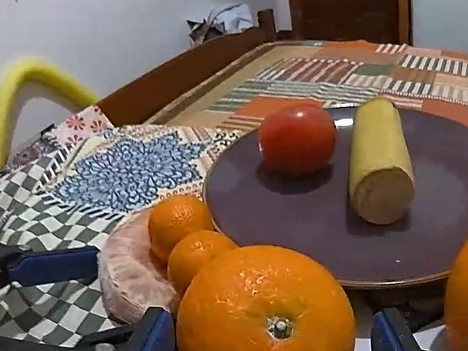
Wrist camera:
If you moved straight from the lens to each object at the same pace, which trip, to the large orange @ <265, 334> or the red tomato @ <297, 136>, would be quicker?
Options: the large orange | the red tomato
the large orange
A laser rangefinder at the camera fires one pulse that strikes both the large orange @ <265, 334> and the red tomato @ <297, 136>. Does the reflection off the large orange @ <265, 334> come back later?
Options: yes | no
no
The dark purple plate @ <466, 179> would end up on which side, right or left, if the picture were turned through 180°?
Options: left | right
left
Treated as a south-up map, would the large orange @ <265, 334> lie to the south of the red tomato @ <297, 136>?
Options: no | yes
no
